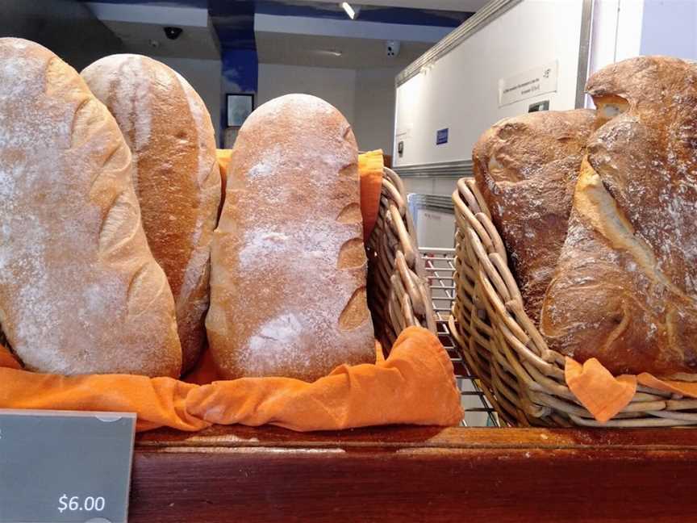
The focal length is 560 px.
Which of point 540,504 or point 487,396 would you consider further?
point 487,396

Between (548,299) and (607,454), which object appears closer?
(607,454)

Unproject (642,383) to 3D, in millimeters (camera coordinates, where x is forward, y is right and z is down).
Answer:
(613, 323, 134)

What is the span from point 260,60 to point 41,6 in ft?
11.2

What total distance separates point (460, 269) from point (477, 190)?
0.46 ft

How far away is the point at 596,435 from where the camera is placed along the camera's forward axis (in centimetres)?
58

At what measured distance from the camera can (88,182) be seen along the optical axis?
2.09 feet

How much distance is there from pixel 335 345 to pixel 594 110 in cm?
64

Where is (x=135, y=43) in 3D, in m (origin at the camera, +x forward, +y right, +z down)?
(6.13, -2.34, -2.39)

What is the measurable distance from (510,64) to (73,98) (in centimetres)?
213

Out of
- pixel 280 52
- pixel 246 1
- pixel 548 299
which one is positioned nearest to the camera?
pixel 548 299

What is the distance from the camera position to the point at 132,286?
637mm

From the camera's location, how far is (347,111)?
284 inches

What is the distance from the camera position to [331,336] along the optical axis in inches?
27.7

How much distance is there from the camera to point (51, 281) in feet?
1.97

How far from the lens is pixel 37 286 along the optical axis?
1.97 feet

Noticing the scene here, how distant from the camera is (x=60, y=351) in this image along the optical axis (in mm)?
587

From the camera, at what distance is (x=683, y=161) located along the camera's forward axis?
714 millimetres

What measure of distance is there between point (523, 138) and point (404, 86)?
3.78 meters

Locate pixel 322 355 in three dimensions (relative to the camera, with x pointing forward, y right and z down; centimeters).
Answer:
(69, -3, 12)

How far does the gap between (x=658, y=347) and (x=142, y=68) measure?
82 centimetres

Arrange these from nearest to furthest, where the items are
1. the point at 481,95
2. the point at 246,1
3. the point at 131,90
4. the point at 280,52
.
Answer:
the point at 131,90, the point at 481,95, the point at 246,1, the point at 280,52

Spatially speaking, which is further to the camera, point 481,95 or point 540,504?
point 481,95
